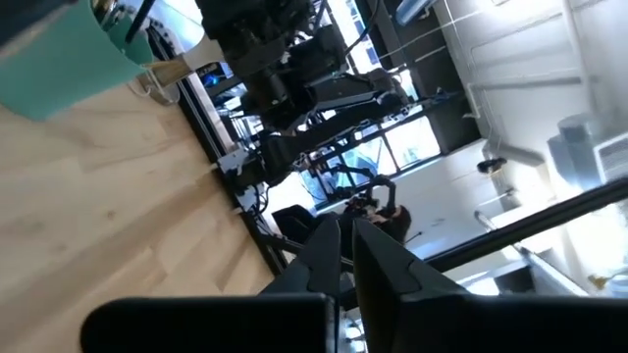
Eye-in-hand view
How far is the spot at pixel column 221, row 74 from where the picture was taken? Answer: 2.5 meters
The spot at pixel column 337, row 123 and the spot at pixel column 562, row 188: which of them is farther from the lens? Answer: the spot at pixel column 562, row 188
Farther one, the spot at pixel column 390, row 17 or the spot at pixel column 86, row 141? Answer: the spot at pixel column 390, row 17
which one is more distant the spot at pixel column 573, row 49 or the spot at pixel column 501, row 139 Answer: the spot at pixel column 501, row 139
